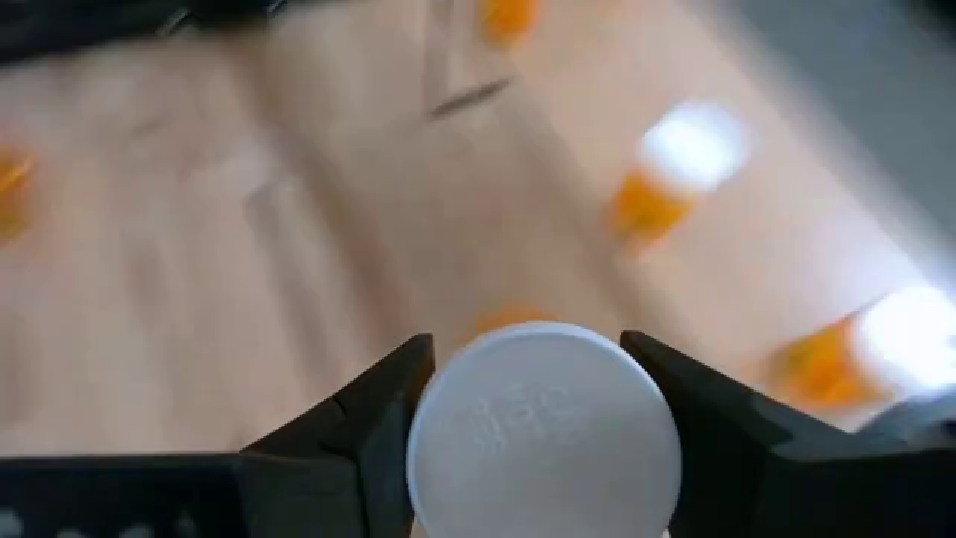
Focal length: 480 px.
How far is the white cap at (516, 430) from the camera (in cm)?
7.5
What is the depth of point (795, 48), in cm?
156.9
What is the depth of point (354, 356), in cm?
38.7
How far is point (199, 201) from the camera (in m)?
0.429
